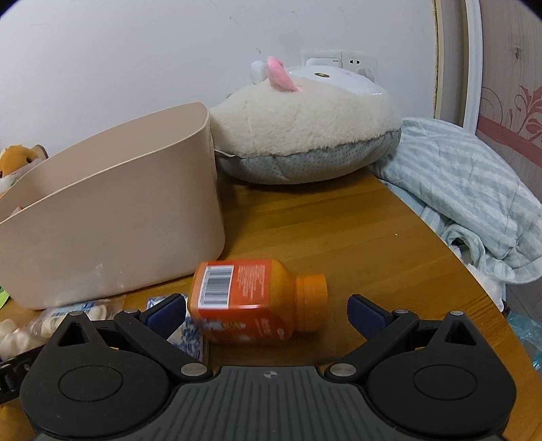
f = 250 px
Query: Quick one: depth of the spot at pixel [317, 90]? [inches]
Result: Around 8.7 in.
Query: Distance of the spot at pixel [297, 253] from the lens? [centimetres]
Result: Maybe 22.2 cm.
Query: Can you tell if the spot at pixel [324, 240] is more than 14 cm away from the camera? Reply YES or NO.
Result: YES
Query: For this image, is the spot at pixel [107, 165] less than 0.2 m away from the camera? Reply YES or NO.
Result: NO
